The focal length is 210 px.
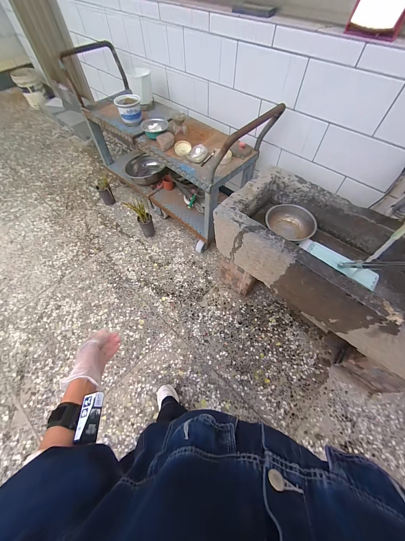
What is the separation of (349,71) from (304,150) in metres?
0.347

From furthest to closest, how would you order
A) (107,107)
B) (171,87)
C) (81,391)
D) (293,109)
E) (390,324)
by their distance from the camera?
(107,107) → (171,87) → (293,109) → (390,324) → (81,391)

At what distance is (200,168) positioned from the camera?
117.3 cm

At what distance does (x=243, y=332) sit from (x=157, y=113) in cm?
170.0

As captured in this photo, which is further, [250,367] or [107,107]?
[107,107]

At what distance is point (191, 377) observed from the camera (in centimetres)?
128.0

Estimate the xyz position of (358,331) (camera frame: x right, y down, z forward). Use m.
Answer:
(0.673, 0.264, 0.924)

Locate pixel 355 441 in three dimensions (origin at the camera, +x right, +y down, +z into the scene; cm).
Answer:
(80.9, 89.8, 112.7)

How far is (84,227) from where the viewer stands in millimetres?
1921

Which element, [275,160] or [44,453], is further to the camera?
[275,160]

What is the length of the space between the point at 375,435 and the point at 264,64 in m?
1.993

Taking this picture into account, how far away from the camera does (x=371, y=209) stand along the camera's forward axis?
3.404 feet

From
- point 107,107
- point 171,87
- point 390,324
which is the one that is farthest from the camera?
point 107,107

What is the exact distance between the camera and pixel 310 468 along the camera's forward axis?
21.1 cm

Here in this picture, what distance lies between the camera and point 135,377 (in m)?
1.281

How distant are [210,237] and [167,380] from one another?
3.143ft

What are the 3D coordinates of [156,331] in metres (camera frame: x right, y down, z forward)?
(-0.309, 0.408, 1.429)

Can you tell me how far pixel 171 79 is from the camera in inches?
58.97

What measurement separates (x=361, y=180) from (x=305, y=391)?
46.60 inches

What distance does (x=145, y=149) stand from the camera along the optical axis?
1.337 metres

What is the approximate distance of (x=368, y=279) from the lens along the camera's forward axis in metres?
1.004

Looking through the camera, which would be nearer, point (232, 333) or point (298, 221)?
point (298, 221)

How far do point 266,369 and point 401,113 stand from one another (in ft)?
4.472
